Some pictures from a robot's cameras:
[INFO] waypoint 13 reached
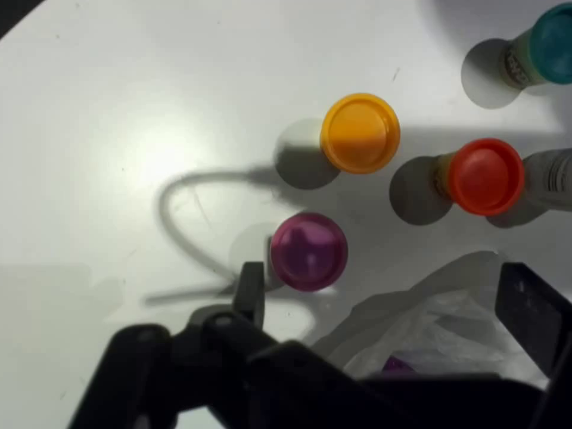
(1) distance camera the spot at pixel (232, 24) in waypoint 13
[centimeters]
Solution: about 31.8 centimetres
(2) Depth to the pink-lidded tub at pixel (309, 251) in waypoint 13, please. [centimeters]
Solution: about 28.3 centimetres
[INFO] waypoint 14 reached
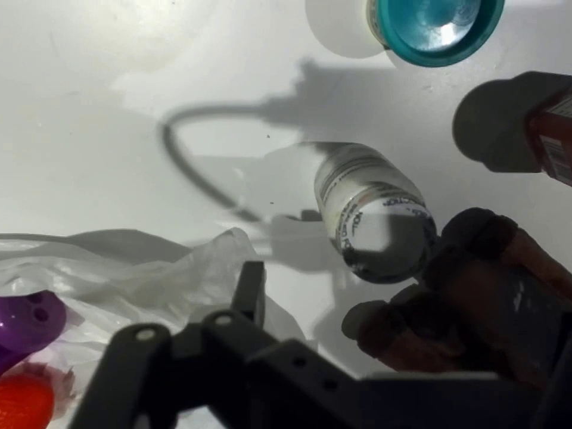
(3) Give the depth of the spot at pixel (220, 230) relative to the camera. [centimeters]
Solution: about 26.3 centimetres
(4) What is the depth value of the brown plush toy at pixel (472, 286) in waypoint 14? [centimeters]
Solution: about 23.6 centimetres
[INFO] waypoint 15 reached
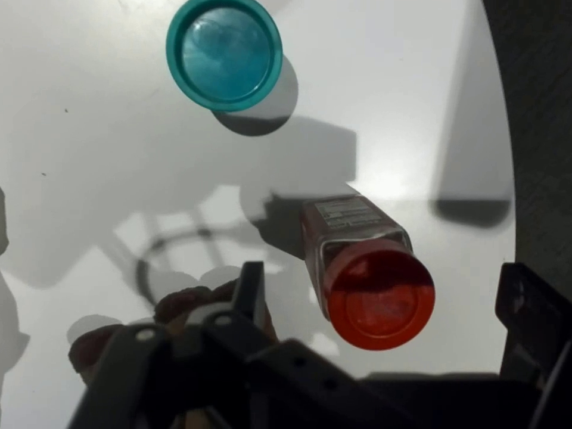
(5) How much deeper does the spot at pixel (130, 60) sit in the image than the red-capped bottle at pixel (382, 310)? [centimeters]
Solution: about 6.2 centimetres
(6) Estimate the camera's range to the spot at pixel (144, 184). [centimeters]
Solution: about 25.9 centimetres
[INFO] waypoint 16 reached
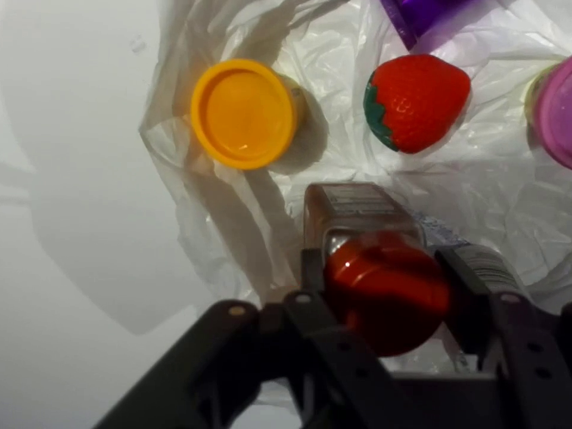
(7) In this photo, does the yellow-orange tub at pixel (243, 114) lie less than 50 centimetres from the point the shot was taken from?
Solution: yes
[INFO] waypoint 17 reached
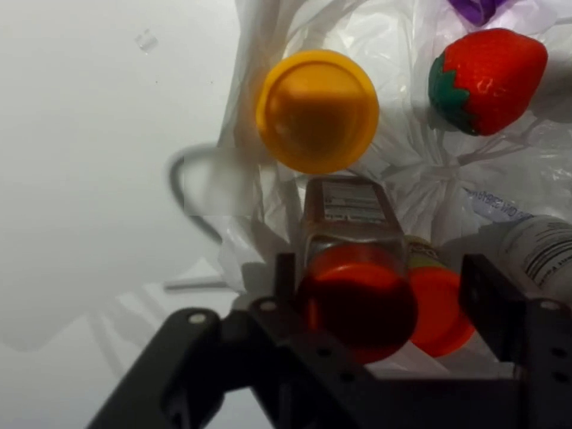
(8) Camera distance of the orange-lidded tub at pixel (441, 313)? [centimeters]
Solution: about 20.6 centimetres
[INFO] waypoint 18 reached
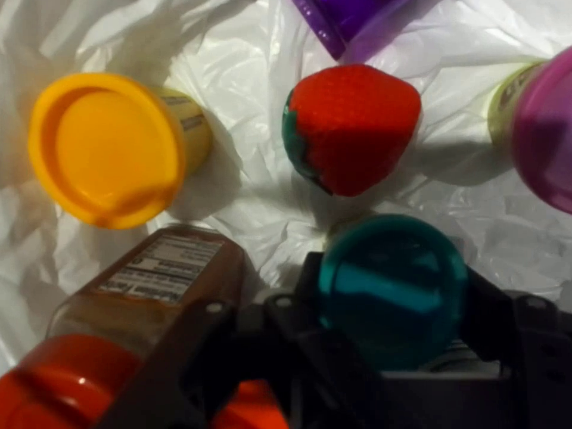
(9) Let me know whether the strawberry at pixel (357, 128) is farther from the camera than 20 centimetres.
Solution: no
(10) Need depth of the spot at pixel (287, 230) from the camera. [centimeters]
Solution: about 19.2 centimetres
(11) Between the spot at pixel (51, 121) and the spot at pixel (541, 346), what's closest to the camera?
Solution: the spot at pixel (541, 346)
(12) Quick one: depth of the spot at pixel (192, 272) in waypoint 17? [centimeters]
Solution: about 28.2 centimetres
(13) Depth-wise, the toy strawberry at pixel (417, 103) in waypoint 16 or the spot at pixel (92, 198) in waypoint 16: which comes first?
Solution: the toy strawberry at pixel (417, 103) in waypoint 16
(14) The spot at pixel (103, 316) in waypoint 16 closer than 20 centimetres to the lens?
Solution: no
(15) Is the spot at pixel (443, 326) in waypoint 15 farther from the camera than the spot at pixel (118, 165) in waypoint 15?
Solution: yes
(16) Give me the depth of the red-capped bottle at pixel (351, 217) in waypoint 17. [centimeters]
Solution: about 18.4 centimetres
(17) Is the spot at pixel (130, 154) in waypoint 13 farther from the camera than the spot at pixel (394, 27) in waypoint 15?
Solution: yes
